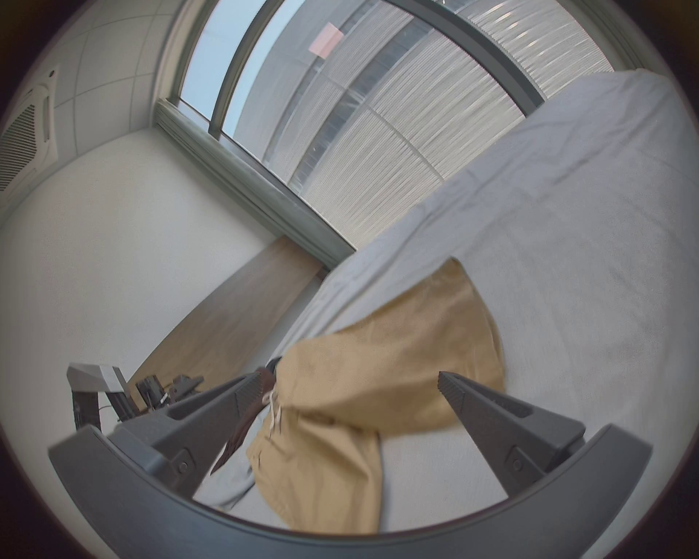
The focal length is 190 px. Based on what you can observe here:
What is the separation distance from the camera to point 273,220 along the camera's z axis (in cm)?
129.1

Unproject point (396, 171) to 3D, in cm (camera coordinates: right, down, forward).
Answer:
(27.6, -62.5, 98.0)

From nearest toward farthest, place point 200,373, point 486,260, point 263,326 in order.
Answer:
point 486,260
point 200,373
point 263,326

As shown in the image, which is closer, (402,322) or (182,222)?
(402,322)

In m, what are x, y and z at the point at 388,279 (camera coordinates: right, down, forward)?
(0.100, -0.002, 0.468)

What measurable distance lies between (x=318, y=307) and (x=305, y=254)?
60.3 cm

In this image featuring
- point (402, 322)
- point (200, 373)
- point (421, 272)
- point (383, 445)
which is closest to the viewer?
point (383, 445)

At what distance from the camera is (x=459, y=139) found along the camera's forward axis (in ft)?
2.425

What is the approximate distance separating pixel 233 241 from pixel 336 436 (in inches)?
53.43

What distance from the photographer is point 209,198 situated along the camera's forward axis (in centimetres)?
118.8

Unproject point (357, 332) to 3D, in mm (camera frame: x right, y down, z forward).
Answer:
(18, 108, 383)

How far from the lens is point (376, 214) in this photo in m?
1.194

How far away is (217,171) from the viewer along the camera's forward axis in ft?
3.771

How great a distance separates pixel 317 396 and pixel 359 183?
1174 millimetres

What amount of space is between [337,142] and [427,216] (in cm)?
82.0

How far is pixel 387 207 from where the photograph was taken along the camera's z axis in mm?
1133

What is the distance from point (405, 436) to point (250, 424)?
0.413m

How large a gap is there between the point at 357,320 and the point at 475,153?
1.030 meters

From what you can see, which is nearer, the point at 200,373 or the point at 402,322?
the point at 402,322

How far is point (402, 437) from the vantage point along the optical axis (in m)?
0.147

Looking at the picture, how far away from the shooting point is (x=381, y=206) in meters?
1.148

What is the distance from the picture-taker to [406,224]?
0.728 meters
